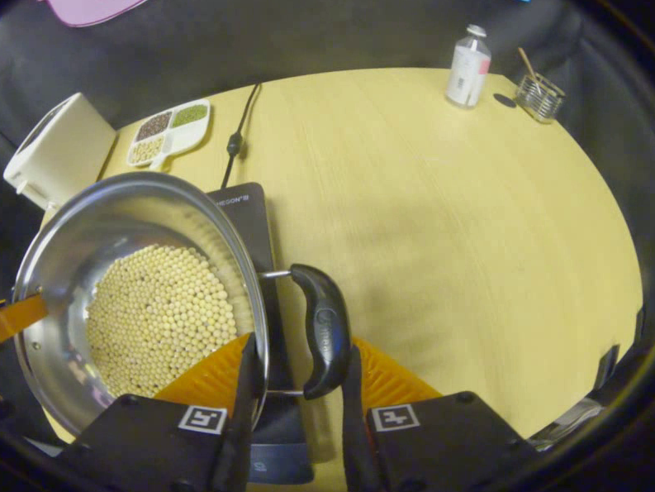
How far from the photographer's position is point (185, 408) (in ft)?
0.202

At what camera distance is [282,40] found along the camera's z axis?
311 millimetres

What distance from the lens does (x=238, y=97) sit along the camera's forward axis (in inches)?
14.56

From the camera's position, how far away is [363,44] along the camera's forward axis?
34.7 centimetres

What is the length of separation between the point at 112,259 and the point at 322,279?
7.88 inches

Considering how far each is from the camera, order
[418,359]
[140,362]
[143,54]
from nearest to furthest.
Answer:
[140,362] < [418,359] < [143,54]

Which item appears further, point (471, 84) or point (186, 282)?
point (471, 84)

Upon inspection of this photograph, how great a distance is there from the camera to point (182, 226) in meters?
0.171

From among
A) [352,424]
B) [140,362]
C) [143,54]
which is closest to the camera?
[352,424]

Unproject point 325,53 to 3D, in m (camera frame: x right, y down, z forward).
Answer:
(0.011, -0.390, 0.356)

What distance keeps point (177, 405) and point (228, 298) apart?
11.8cm

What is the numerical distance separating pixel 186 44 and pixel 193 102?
0.126 m

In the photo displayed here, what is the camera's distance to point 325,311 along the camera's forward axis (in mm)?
123

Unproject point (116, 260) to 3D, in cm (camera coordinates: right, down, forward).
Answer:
(-19.2, 1.8, 18.5)

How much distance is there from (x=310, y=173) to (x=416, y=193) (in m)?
0.126

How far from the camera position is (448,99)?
0.360 metres

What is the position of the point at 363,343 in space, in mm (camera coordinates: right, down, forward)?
(20, 58, 130)

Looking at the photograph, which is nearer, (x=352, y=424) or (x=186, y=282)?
(x=352, y=424)

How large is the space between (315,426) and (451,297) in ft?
0.603

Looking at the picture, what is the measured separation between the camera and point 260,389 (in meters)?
0.105

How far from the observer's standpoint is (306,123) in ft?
1.102

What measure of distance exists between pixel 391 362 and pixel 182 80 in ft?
1.719

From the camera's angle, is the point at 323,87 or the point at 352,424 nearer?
the point at 352,424
